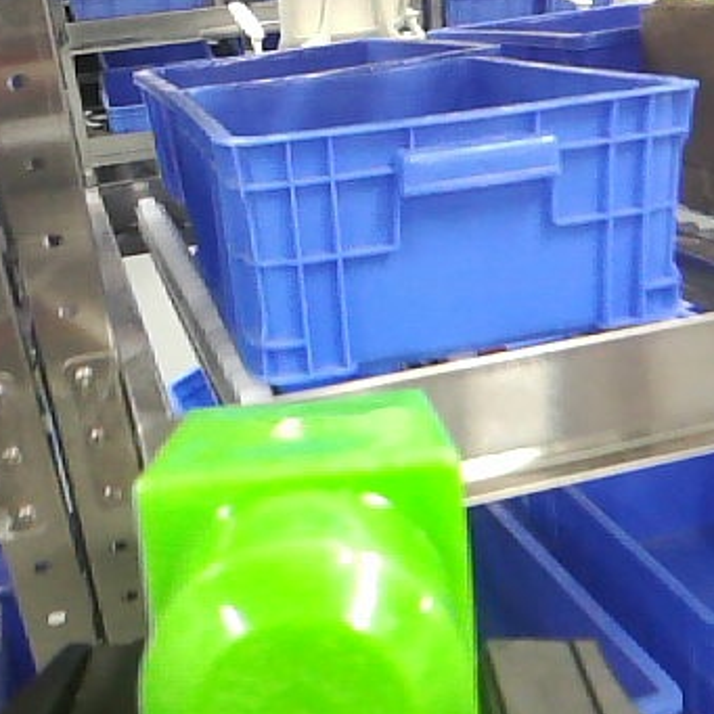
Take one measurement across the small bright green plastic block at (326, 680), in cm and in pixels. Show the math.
Physical size ≈ 3.0 cm
Endpoints: (138, 690), (475, 673)
Apparent size = sqrt((475 - 138)^2 + (690 - 673)^2) = 337 px
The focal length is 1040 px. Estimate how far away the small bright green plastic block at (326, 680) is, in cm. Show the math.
Depth = focal length * physical size / apparent size = 1040 * 3.0 / 337 = 9.3 cm
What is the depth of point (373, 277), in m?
0.662
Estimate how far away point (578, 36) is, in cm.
111.1
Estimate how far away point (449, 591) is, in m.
0.096
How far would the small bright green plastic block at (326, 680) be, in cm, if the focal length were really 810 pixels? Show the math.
Depth = focal length * physical size / apparent size = 810 * 3.0 / 337 = 7.2 cm
